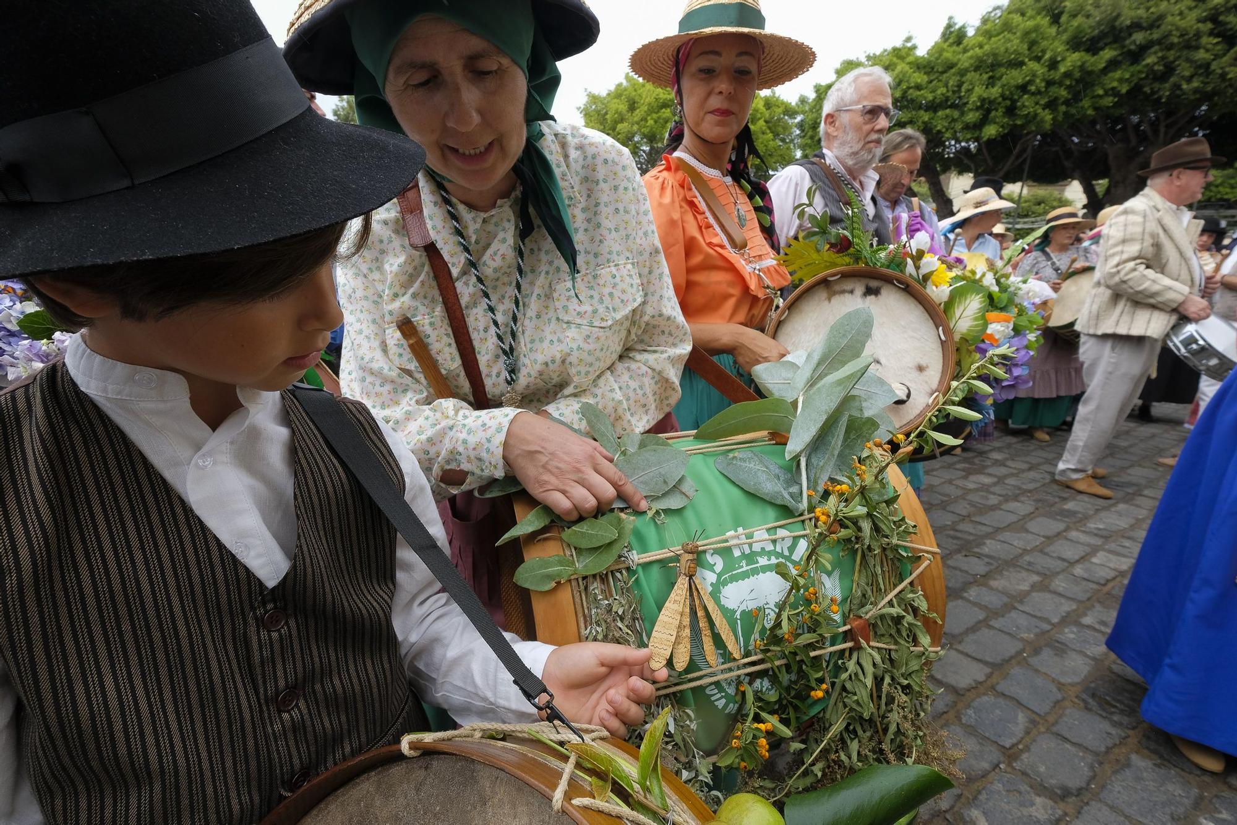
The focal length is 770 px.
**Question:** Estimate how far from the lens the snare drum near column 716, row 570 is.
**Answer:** 81.0 centimeters.

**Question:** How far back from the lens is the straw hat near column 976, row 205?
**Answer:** 372.7 centimeters.

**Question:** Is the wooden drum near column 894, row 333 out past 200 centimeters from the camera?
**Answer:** No.

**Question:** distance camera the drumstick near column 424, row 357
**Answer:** 95.3 centimeters.

